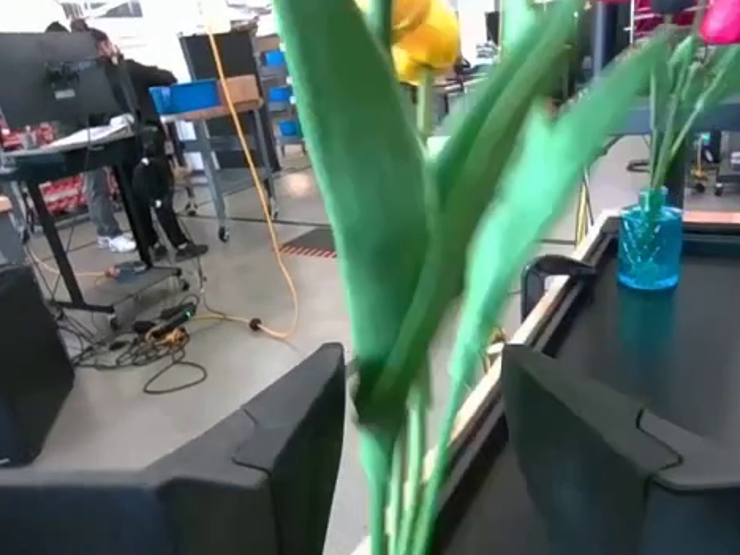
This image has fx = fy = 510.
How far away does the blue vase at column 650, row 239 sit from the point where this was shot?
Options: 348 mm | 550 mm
550 mm
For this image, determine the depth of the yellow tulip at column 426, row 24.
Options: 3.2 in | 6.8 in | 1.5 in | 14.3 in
6.8 in
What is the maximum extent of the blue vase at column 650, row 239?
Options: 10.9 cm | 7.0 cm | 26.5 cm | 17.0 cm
10.9 cm
